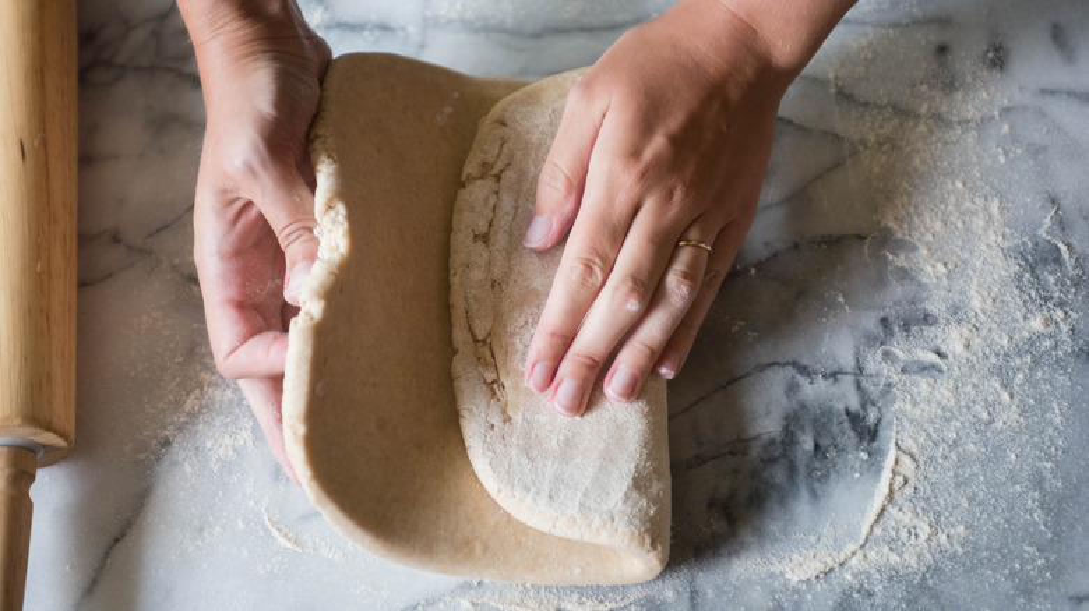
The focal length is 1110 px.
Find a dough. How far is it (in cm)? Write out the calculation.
Pixel: (409, 356)
Edge pixels: (330, 67), (535, 582)
Size in the image = √((535 − 330)² + (582 − 67)²) = 554 px
Actual size ≈ 21.5 cm
Distance = focal length × actual size / size in the image = 1110 × 21.5 / 554 = 43.1 cm
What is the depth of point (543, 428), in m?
0.432
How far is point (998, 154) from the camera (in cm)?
51.1
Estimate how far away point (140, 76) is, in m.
0.565
